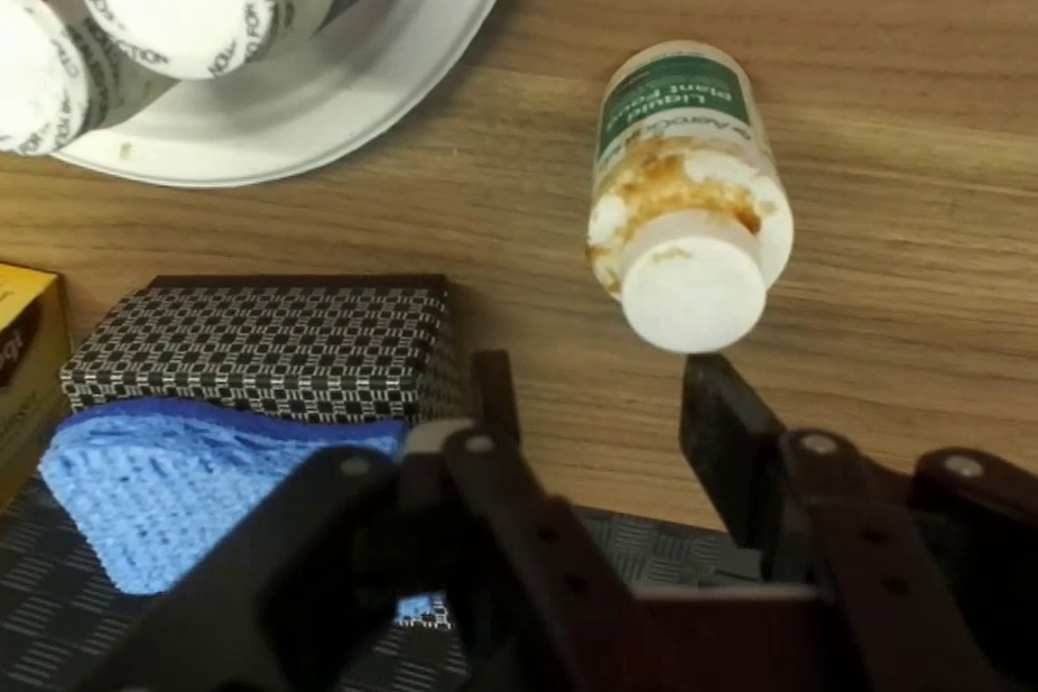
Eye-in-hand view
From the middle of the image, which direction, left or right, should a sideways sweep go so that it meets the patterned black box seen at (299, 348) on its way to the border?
left
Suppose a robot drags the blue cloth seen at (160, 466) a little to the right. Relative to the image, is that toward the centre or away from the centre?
toward the centre
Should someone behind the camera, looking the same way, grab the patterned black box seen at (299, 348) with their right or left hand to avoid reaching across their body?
left
